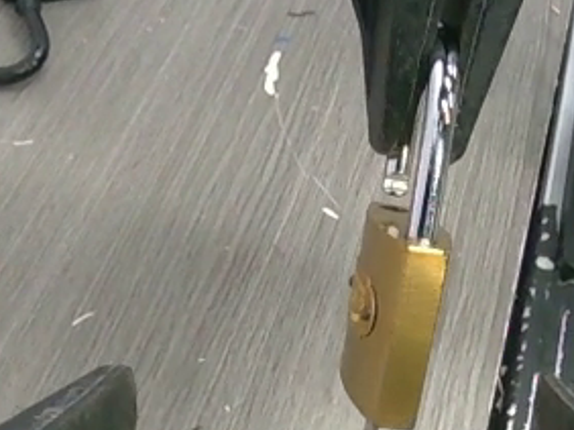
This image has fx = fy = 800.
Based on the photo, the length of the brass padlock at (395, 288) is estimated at 40 mm.
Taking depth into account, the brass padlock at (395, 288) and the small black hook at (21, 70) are 287 mm apart.
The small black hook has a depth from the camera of 372 mm.
